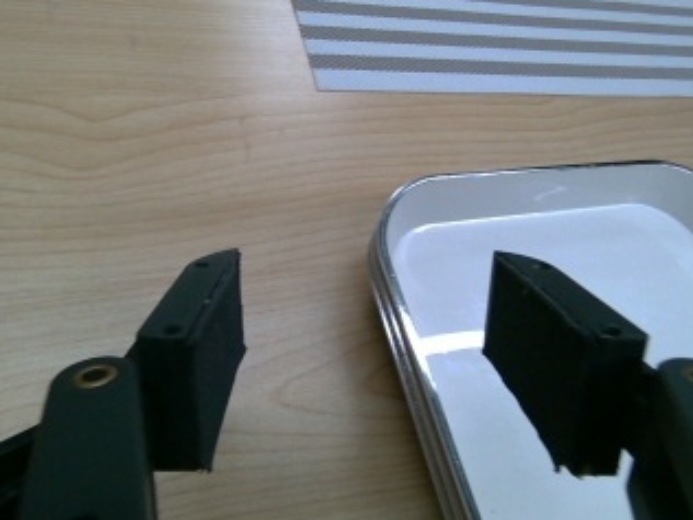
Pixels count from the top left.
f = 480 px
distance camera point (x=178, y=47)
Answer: 21.2 centimeters
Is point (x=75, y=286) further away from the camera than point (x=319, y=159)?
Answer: No
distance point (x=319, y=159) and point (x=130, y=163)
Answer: 7.3 centimeters
